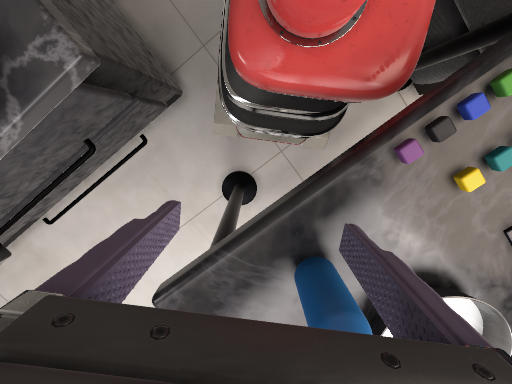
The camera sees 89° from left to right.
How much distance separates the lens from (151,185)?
1.352 m

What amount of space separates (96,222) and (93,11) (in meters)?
1.020

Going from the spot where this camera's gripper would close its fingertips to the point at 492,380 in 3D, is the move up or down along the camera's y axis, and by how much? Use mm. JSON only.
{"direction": "down", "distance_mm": 19}

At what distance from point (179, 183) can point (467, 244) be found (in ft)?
3.906

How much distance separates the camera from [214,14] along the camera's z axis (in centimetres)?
115.3

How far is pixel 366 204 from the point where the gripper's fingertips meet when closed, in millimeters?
261

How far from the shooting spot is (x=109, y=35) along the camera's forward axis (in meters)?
0.750

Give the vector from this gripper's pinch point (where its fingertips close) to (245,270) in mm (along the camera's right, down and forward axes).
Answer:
(-22, 104, 231)

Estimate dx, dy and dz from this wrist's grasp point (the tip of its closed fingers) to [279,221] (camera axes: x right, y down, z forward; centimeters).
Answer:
(3.3, 2.0, 20.8)

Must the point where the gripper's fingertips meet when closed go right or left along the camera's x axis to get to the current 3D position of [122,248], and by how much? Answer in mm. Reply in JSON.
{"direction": "left", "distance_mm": 67}

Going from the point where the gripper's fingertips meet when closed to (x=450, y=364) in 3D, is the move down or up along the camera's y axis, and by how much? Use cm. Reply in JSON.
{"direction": "down", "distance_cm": 1.7}

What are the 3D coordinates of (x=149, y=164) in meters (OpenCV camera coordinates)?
(-0.541, -0.140, 1.324)

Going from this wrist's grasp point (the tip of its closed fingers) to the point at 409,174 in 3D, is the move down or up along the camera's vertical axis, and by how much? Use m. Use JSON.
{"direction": "up", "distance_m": 0.054}

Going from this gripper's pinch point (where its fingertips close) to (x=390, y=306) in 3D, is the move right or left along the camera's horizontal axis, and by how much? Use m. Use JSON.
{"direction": "right", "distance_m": 0.062}

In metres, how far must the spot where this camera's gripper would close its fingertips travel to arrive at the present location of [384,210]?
0.282

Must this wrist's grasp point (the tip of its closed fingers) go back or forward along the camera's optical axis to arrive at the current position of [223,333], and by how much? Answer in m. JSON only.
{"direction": "back", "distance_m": 0.139}

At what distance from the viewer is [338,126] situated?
4.154 feet

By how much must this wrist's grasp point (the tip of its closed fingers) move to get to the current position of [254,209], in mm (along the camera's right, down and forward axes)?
(-12, 65, 1171)

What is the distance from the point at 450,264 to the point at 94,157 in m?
1.073

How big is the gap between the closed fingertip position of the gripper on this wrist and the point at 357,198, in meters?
0.250
